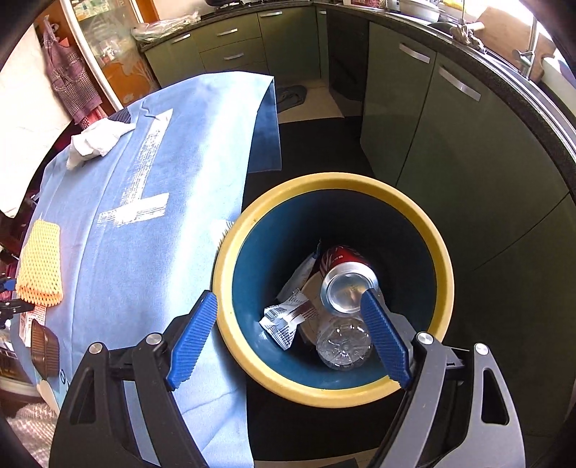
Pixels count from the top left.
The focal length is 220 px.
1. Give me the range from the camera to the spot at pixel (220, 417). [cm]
The camera is 14.3 centimetres from the spot at pixel (220, 417).
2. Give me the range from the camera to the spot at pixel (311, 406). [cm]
The camera is 14.1 centimetres from the spot at pixel (311, 406).
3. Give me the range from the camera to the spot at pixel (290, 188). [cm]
The camera is 23.4 centimetres from the spot at pixel (290, 188).
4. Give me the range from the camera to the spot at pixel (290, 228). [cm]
The camera is 27.3 centimetres from the spot at pixel (290, 228).
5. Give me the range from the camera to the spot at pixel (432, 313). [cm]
The camera is 16.9 centimetres from the spot at pixel (432, 313).
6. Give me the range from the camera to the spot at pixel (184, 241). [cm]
The camera is 17.4 centimetres from the spot at pixel (184, 241).
